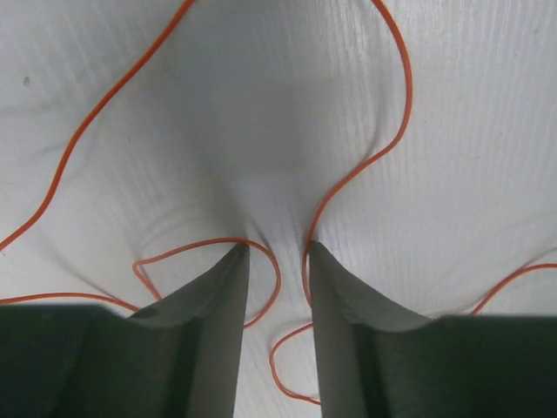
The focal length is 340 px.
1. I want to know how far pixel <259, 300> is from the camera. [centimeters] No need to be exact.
17 centimeters
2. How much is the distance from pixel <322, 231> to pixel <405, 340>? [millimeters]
107 millimeters
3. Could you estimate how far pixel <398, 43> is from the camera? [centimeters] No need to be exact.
11 centimeters
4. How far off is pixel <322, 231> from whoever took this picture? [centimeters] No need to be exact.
15 centimeters
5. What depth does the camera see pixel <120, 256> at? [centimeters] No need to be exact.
15 centimeters
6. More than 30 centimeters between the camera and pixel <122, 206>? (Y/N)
N
